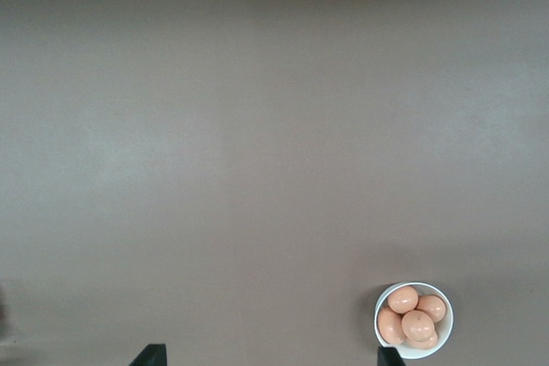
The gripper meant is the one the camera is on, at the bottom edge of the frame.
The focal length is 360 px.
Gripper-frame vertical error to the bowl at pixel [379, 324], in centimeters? Down: 13.7 centimeters.
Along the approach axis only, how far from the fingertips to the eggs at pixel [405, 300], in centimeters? 35.3 centimeters.
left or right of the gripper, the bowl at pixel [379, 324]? Right.
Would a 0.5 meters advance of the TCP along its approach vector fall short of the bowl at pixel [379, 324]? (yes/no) No.
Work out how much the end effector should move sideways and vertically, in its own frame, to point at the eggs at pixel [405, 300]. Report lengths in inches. Right: 6.7 inches and down: 3.7 inches.
